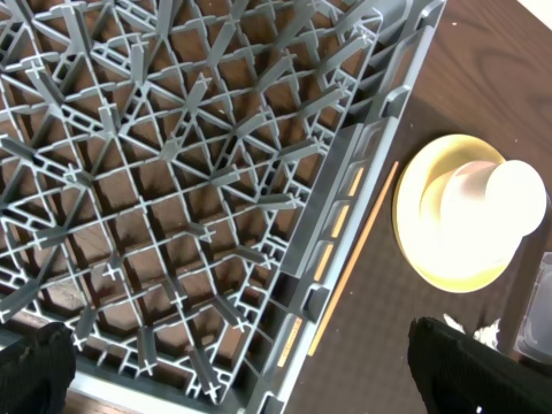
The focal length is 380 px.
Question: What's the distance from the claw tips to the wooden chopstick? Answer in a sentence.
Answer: I'd put it at 38.3 cm.

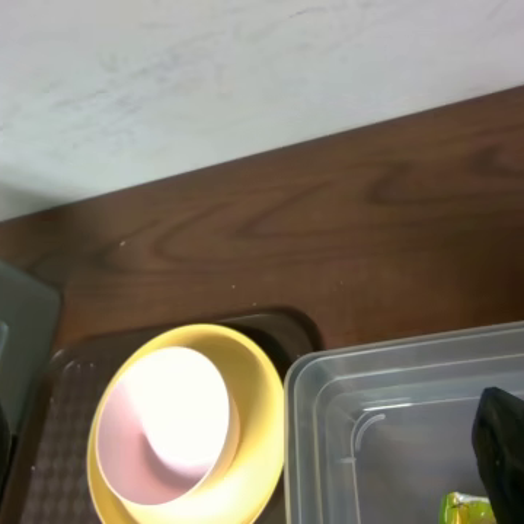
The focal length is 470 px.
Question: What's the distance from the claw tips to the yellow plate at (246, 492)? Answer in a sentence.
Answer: I'd put it at 28.0 cm.

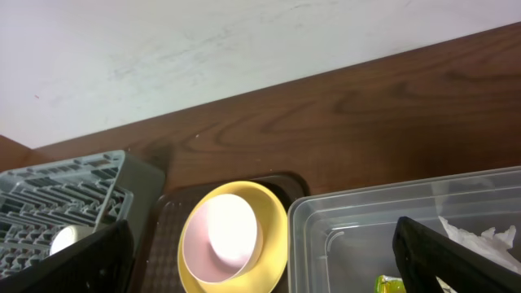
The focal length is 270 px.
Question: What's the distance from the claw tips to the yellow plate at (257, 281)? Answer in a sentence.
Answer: I'd put it at 28.7 cm.

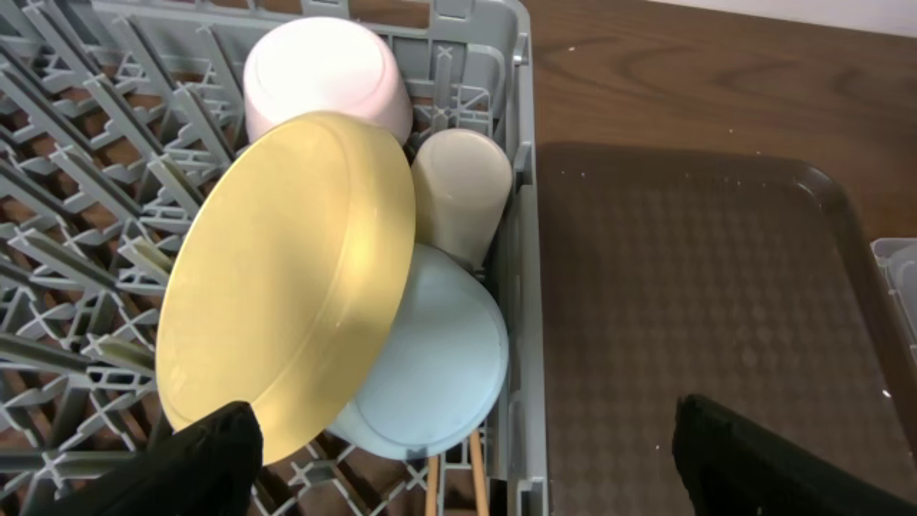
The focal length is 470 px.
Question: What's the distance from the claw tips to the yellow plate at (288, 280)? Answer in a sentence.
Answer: I'd put it at 12.4 cm.

